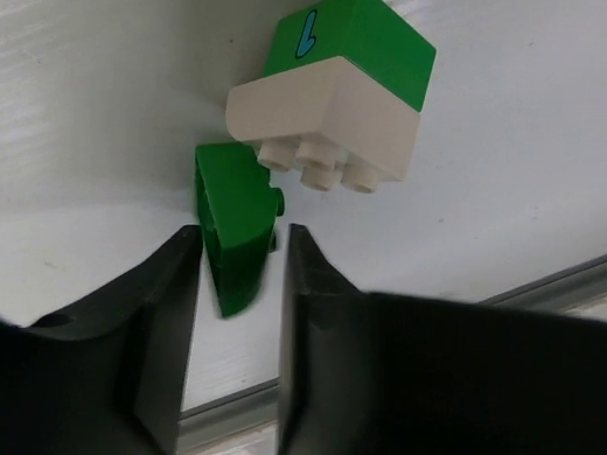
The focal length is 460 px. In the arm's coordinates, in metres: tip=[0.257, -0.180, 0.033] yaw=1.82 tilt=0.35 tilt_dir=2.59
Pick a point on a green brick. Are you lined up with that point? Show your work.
Green brick: at (353, 26)
Spot straight below the gripper: (226, 238)
Offset right in the image: about 0.029 m
Offset up in the image: about 0.070 m
Image right, in the arm's axes = (cos(yaw), sin(yaw)) = (cos(1.82), sin(1.82)) = (-0.247, 0.969)
Image up, in the arm's axes = (-sin(yaw), cos(yaw)) = (-0.969, -0.247)
Move = offset right * image right + offset up * image up = 0.029 * (-0.247, 0.969) + 0.070 * (-0.969, -0.247) = (-0.075, 0.011) m
Target = tip + move = (0.257, -0.180) + (-0.075, 0.011) = (0.182, -0.169) m
Distance to move = sqrt((-0.075)^2 + 0.011^2) = 0.076 m
Lined up (within 0.02 m)? 0.076 >= 0.02, so no
